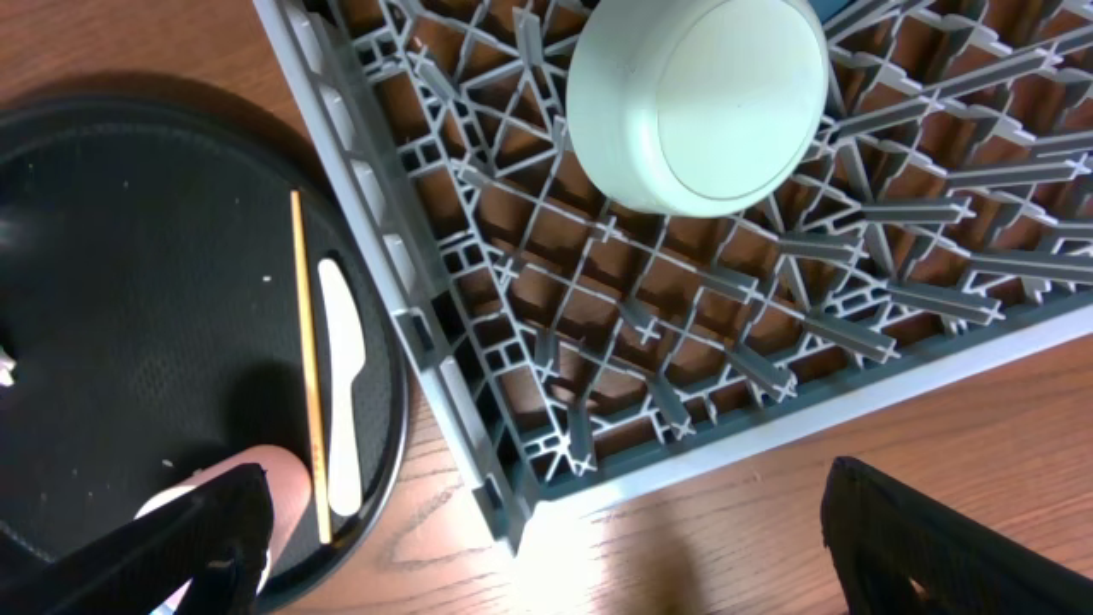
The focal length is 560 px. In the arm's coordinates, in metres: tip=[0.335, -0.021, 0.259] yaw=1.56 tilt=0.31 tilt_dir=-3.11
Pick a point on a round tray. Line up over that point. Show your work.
Round tray: at (149, 330)
Spot straight below the gripper: (549, 311)
Error right in the image ≈ -0.268 m
Error up in the image ≈ -0.015 m
Image right, in the arm's axes = (cos(yaw), sin(yaw)) = (cos(1.56), sin(1.56)) = (0.011, 1.000)
Image up, in the arm's axes = (-sin(yaw), cos(yaw)) = (-1.000, 0.011)
Move = error right × image right + error up × image up = -0.268 × (0.011, 1.000) + (-0.015) × (-1.000, 0.011) = (0.012, -0.268) m
New position = tip + move = (0.335, -0.021) + (0.012, -0.268) = (0.347, -0.289) m
Length of the move = √(0.012² + (-0.268)²) = 0.268 m
Already lined up (within 0.02 m)? 0.268 ≥ 0.02, so no
